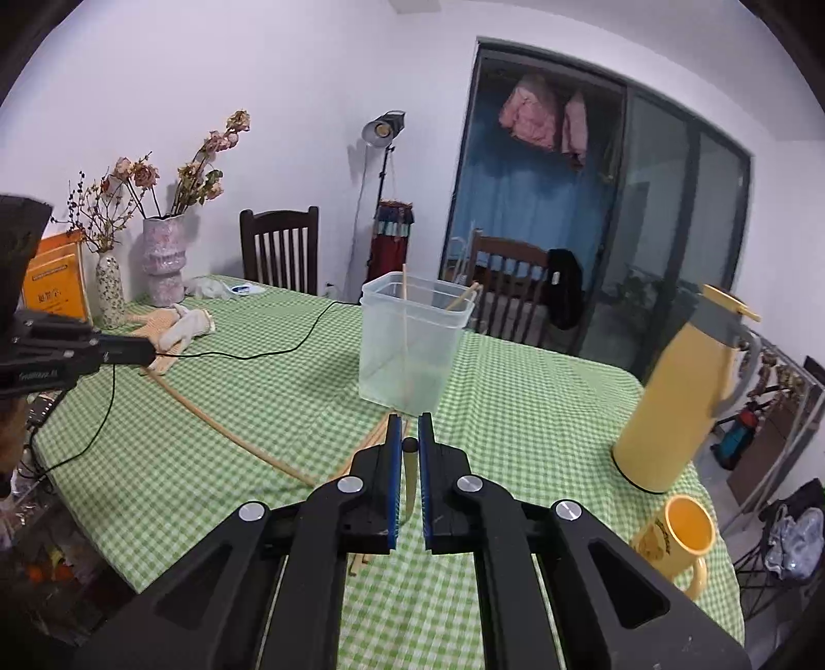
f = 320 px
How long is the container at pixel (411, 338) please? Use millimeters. 214
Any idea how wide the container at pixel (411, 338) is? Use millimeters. 130
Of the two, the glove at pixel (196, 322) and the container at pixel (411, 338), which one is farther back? glove
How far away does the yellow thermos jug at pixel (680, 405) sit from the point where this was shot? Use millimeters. 310
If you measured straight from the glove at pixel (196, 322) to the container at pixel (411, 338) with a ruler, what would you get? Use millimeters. 448
